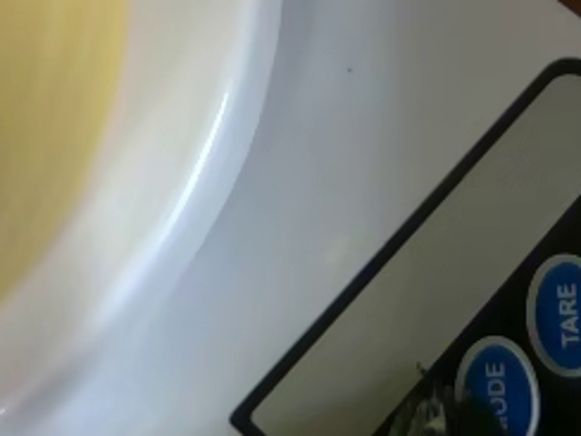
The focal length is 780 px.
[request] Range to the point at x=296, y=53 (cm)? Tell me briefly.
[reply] The camera sees the point at x=296, y=53 at a depth of 11.3 cm.
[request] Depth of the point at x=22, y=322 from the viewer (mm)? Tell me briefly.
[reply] Relative to the camera, the point at x=22, y=322 sits at a depth of 101 mm.
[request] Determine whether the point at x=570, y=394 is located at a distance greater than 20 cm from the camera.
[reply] No
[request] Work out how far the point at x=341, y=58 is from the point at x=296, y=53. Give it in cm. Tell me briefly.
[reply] The distance from the point at x=341, y=58 to the point at x=296, y=53 is 0.7 cm.
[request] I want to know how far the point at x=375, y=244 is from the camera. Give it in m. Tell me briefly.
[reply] From the lens, the point at x=375, y=244 is about 0.105 m away.
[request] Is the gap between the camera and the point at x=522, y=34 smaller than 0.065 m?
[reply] No
